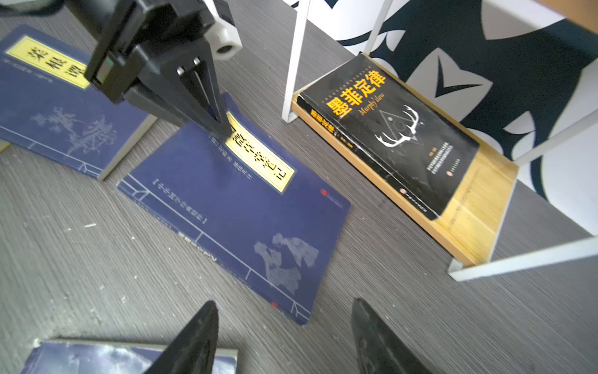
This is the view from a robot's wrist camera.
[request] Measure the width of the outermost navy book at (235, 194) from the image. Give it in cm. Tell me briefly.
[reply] Looks like 18.5 centimeters.
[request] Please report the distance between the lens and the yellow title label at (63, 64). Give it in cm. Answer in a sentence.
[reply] The depth is 25.5 centimeters.
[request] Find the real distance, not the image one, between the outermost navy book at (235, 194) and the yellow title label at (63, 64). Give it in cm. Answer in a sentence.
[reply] They're about 27.5 centimeters apart.
